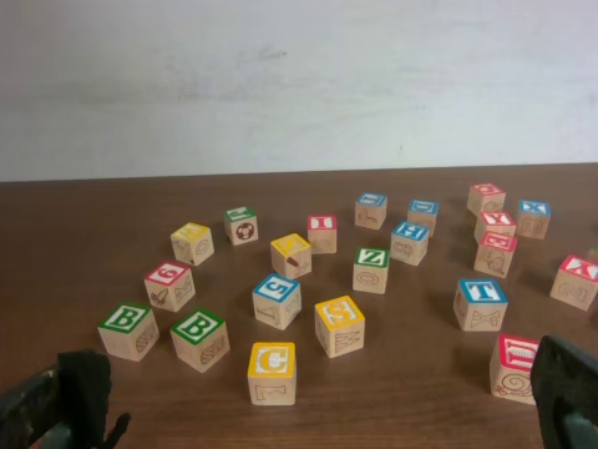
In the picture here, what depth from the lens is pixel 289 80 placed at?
1.839ft

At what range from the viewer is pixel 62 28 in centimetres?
53.1

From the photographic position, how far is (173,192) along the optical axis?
23.06 inches

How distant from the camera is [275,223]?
1.619 ft

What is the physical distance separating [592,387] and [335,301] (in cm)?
25.4

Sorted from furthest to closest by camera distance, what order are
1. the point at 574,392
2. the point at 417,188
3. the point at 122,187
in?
the point at 122,187
the point at 417,188
the point at 574,392

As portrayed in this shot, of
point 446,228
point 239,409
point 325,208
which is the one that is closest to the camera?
point 239,409

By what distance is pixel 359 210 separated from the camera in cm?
47.0

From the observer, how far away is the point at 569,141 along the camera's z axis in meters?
0.60

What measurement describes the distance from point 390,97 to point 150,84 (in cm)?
33.7

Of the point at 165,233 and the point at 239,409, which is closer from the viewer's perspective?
the point at 239,409

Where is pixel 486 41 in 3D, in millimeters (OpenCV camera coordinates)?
(250, -243, 529)

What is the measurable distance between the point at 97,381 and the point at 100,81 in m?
0.57

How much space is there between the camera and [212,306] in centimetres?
37.0

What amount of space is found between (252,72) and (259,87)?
22 mm

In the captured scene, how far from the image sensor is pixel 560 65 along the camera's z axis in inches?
21.35

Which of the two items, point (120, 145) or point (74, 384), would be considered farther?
point (120, 145)

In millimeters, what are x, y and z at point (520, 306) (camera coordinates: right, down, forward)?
(195, 72, 350)

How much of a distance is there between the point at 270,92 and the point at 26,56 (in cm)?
33.1

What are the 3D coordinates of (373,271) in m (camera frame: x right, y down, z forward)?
(0.067, 0.042, 0.362)

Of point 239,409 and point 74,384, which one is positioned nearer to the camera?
point 74,384

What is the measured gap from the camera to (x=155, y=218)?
52.0cm

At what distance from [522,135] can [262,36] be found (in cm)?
40.5
